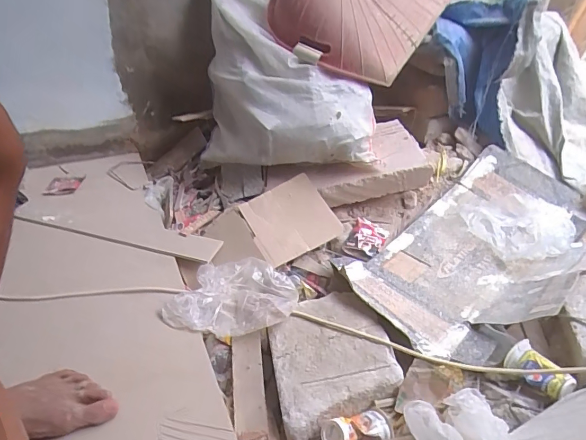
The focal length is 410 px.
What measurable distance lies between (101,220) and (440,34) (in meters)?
0.944

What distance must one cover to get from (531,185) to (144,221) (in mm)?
965

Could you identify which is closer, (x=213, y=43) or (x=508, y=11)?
(x=508, y=11)

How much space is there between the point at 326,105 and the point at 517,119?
23.73 inches

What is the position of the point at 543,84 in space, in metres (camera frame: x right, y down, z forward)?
(0.684, -0.371, 1.118)

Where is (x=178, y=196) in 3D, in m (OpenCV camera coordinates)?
(-0.325, -0.067, 1.164)

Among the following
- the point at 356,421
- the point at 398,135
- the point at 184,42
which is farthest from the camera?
the point at 184,42

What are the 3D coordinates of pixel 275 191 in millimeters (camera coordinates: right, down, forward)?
(-41, -68, 982)

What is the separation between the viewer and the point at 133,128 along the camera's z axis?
1289 millimetres

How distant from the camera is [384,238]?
0.977 m

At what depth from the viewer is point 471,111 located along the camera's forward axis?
1096mm

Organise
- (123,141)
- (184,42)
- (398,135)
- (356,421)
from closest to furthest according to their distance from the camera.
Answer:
1. (356,421)
2. (398,135)
3. (184,42)
4. (123,141)

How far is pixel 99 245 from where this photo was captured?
38.19 inches

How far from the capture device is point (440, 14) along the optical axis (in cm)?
106.7

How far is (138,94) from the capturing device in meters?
1.242

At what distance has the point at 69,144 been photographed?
4.023ft

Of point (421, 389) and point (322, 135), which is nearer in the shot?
point (421, 389)

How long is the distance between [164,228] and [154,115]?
47.8 cm

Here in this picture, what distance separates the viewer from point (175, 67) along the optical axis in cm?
120.9

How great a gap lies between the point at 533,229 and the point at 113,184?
3.518 feet

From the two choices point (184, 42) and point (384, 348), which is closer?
point (384, 348)

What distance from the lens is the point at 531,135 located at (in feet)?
3.848

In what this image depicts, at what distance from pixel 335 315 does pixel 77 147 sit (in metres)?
0.956
